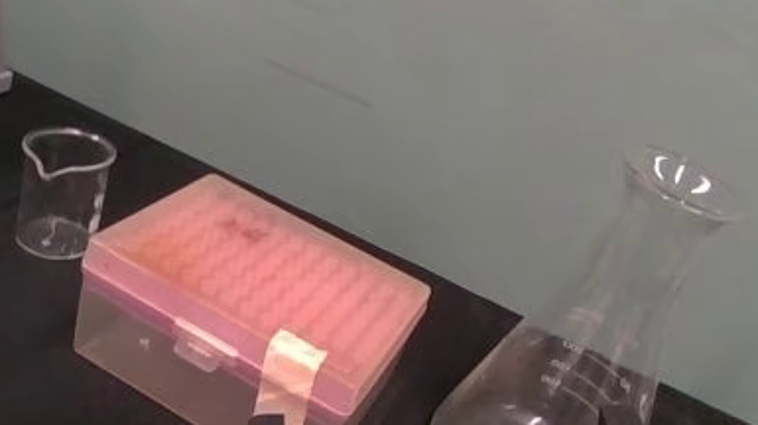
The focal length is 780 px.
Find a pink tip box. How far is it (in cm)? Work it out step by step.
Location: (203, 278)
Endpoints: (103, 231), (374, 393)
Size in pixels = √((374 - 103)² + (393 - 231)²) = 316 px
Physical size ≈ 11.7 cm
Distance from the camera = focal length × physical size / size in pixels = 780 × 11.7 / 316 = 28.9 cm
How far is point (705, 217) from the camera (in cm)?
24.6
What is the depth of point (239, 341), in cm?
27.2
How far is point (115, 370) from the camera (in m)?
0.30
